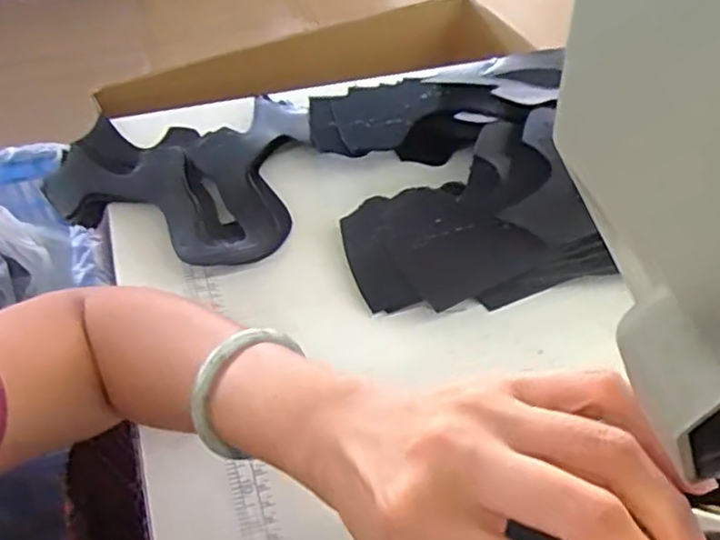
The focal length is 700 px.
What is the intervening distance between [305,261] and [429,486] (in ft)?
1.215

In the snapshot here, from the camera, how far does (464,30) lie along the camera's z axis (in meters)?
1.157

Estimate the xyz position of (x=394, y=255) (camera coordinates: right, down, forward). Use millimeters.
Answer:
(25, -10, 512)

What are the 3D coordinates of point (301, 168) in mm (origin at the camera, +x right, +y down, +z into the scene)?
(-50, -86, 600)

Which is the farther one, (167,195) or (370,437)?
(167,195)

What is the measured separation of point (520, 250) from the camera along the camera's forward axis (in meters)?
0.497

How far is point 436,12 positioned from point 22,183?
696 mm

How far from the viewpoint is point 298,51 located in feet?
3.609

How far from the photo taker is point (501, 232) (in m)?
0.505

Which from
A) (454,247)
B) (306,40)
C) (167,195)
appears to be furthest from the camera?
(306,40)

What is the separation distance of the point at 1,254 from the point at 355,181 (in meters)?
0.434

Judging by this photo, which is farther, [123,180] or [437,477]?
[123,180]

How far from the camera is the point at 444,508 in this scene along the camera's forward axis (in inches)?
7.33

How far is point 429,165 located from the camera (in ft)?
2.061

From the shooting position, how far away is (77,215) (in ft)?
1.784

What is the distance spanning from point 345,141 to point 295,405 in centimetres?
34.0

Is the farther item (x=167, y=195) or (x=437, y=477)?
(x=167, y=195)

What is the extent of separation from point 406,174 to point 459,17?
64.3 centimetres

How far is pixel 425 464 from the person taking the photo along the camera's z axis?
0.640 ft

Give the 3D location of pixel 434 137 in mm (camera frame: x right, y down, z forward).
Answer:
(63, -113, 602)

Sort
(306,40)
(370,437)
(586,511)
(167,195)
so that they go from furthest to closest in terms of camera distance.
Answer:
1. (306,40)
2. (167,195)
3. (370,437)
4. (586,511)

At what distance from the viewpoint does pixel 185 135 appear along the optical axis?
0.605 metres
